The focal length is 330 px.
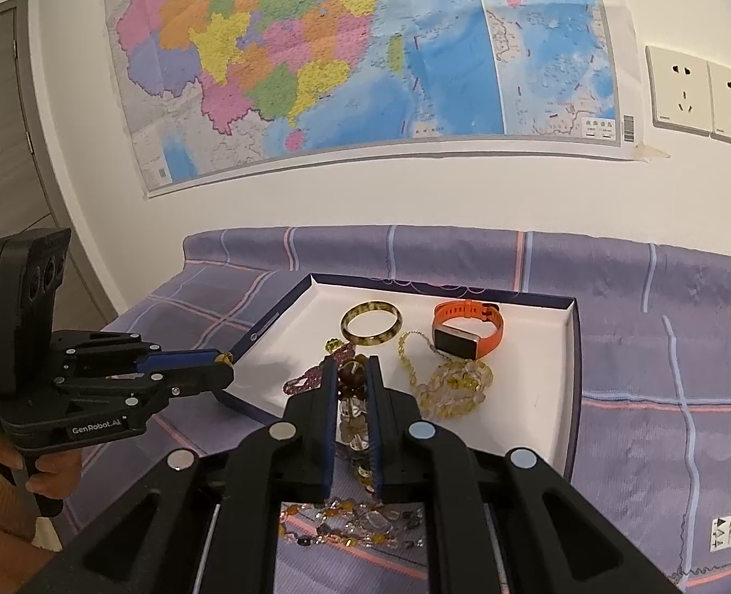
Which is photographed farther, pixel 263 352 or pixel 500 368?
pixel 263 352

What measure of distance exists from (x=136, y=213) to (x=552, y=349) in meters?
1.00

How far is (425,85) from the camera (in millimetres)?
307

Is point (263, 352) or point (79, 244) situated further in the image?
point (79, 244)

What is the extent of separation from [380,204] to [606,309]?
30.9 cm

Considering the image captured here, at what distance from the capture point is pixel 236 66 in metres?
0.38

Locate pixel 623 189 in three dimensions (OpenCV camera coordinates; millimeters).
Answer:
(289, -114, 269)

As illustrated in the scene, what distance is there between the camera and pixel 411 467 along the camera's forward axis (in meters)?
0.07

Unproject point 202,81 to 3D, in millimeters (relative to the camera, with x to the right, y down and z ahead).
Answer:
(-267, -357, 414)

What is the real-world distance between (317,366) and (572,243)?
307 millimetres

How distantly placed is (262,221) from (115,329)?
0.32 m

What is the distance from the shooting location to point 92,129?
2.134 ft

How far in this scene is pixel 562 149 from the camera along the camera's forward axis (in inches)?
11.12

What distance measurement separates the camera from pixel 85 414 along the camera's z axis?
105 millimetres

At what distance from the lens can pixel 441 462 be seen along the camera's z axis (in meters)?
0.07

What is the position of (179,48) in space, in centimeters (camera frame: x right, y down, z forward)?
(-32.3, -43.4, 38.7)

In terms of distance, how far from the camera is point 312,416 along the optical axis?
0.292 feet

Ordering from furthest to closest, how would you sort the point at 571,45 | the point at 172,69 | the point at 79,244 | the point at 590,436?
the point at 79,244 > the point at 172,69 > the point at 571,45 > the point at 590,436

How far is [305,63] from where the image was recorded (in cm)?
34.0

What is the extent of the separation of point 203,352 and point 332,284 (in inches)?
8.33

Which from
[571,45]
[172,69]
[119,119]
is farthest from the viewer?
[119,119]

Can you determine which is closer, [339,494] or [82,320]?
[339,494]

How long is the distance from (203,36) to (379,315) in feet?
1.68
